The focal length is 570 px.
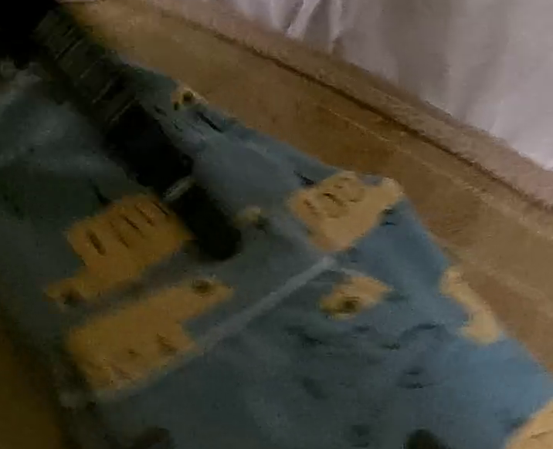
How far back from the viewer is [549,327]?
302 mm

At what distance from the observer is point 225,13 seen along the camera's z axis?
517 mm

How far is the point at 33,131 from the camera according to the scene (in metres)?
0.312

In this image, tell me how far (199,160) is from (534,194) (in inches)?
9.32

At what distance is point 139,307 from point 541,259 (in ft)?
0.822

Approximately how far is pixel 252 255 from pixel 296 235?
0.024 metres

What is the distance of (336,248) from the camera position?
0.304m

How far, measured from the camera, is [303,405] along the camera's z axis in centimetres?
22.4

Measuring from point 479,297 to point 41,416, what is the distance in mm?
232

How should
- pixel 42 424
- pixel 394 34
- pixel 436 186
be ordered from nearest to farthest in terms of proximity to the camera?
pixel 42 424 < pixel 436 186 < pixel 394 34

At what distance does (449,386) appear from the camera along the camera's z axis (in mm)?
238

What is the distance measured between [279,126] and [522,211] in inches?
6.93

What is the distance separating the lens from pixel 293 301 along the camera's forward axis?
0.259 m

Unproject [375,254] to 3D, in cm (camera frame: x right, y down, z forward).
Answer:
(5.3, 1.6, 30.9)

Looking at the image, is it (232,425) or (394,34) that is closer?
(232,425)

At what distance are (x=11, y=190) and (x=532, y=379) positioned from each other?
0.274 m

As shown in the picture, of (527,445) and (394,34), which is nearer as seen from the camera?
(527,445)

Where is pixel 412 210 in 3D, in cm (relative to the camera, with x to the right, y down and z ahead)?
(7.9, -0.9, 33.2)

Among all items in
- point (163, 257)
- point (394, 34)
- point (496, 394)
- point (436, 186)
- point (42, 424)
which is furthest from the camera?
point (394, 34)

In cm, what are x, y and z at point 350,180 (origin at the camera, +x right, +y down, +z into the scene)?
(4.3, -2.6, 33.9)

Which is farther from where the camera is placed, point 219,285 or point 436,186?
point 436,186

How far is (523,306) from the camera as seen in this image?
31.0 centimetres

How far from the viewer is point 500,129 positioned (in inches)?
17.69
